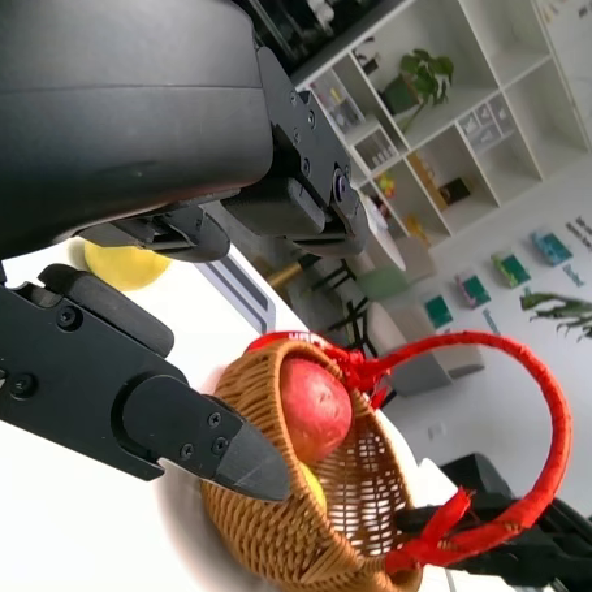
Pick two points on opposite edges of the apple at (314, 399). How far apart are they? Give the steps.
True span ~ 6.8 cm
Edges: (304, 359), (328, 454)
Apparent span = sqrt((328 - 304)**2 + (454 - 359)**2) = 98 px
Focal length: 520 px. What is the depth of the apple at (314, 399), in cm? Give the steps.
Distance from the camera = focal length * true span / apparent span = 520 * 6.8 / 98 = 36.1 cm
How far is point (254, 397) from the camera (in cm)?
29.8
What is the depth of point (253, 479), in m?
0.121
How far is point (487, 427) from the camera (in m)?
2.961
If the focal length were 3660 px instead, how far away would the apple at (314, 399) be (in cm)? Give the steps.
Distance from the camera = focal length * true span / apparent span = 3660 * 6.8 / 98 = 254.0 cm
